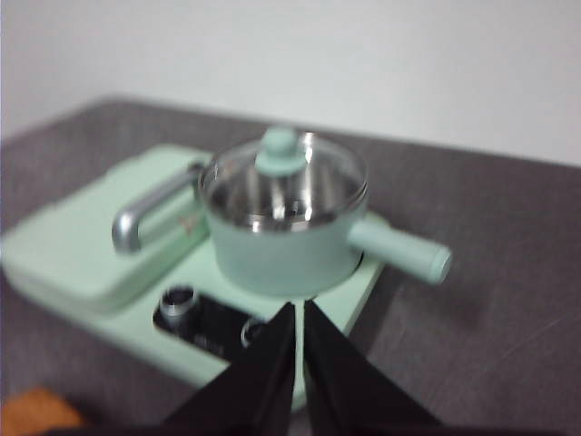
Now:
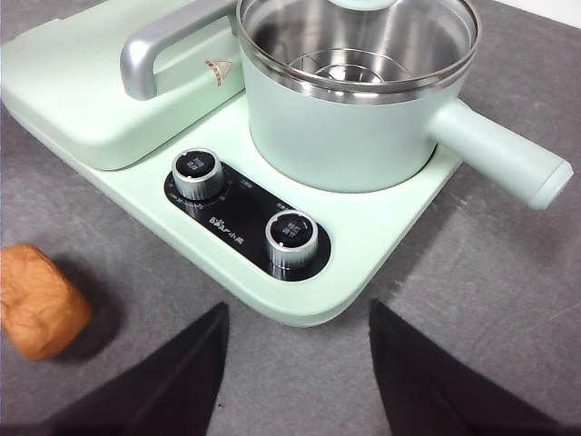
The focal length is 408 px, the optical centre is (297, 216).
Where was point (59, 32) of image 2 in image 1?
[56, 213]
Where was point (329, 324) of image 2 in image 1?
[307, 413]
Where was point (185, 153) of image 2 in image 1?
[168, 289]
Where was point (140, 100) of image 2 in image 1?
[129, 254]
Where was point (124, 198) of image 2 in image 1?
[121, 335]
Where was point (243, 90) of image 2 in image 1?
[209, 234]
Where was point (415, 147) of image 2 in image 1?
[343, 255]
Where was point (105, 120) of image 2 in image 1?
[103, 274]
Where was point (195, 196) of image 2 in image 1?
[179, 321]
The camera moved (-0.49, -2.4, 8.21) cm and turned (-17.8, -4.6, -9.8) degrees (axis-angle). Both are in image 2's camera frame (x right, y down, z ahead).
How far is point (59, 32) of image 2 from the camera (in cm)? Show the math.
Match in image 1: (56, 213)
Lens distortion: small
Without the rotation = (56, 213) rotated by (17.8, 4.6, 9.8) degrees = (99, 45)
Parallax in x = 99 - 59 = 40 px
Pixels from centre = 99 - 297 = -198 px
Depth = (focal length · move right - pixels from centre · move ahead) / parallax = (408 · (-0.49) - (-198) · 8.21) / 40 = (-199.92 - (-1625.58)) / 40 = 1425.66 / 40 = 35.6 cm
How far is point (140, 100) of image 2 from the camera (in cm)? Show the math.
Match in image 1: (129, 254)
Lens distortion: small
Without the rotation = (129, 254) rotated by (17.8, 4.6, 9.8) degrees = (169, 100)
Parallax in x = 169 - 140 = 29 px
Pixels from centre = 169 - 297 = -128 px
Depth = (focal length · move right - pixels from centre · move ahead) / parallax = (408 · (-0.49) - (-128) · 8.21) / 29 = (-199.92 - (-1050.88)) / 29 = 850.96 / 29 = 29.3 cm
